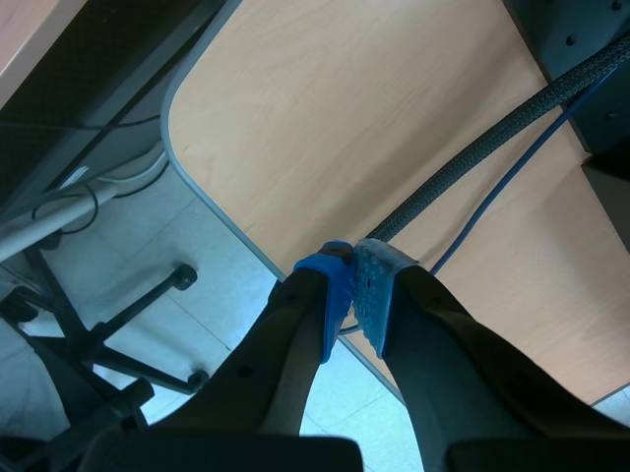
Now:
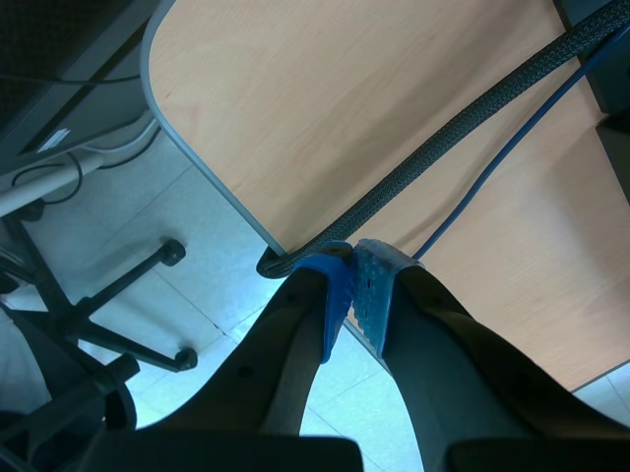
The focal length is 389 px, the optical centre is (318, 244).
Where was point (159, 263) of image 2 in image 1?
[172, 287]
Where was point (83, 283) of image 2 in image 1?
[98, 309]
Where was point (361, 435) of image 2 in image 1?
[375, 456]
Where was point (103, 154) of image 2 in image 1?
[118, 184]
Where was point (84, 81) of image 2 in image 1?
[103, 126]
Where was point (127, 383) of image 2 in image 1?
[142, 407]
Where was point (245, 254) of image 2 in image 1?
[255, 277]
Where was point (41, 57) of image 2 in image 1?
[67, 107]
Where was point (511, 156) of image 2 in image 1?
[503, 194]
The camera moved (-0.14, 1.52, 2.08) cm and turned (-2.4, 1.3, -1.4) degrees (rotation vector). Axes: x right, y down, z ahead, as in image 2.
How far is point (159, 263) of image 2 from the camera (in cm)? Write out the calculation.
Match in image 1: (172, 287)
Lens distortion: small
Corrected for the turn = (172, 287) rotated by (2.4, -1.3, 1.4) degrees = (162, 267)
Shift in y = 267 - 263 = 4 px, too small to triangulate
Depth by eye ≈ 110.8 cm
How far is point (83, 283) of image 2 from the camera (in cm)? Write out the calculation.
Match in image 1: (98, 309)
Lens distortion: small
Corrected for the turn = (98, 309) rotated by (2.4, -1.3, 1.4) degrees = (86, 288)
Shift in y = 288 - 283 = 5 px, too small to triangulate
Depth by eye ≈ 113.9 cm
